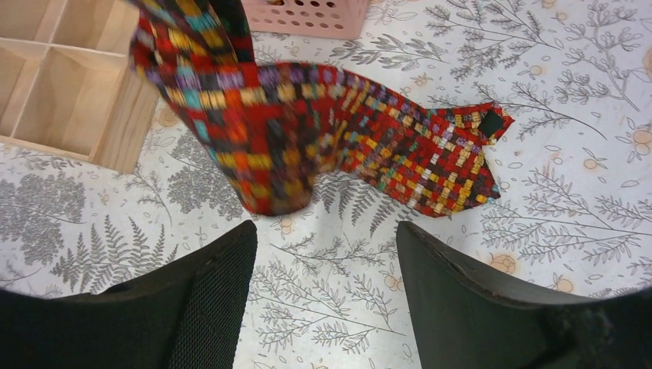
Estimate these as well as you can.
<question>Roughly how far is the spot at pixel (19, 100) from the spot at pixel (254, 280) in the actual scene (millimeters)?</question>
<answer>392 millimeters</answer>
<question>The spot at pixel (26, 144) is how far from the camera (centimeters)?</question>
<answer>33.4 centimeters</answer>
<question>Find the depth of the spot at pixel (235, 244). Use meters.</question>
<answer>0.115 meters</answer>
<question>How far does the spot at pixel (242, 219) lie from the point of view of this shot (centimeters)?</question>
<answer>31.7 centimeters</answer>
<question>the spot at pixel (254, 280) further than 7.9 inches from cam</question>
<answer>yes</answer>
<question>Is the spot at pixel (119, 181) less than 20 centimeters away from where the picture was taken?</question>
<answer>no</answer>
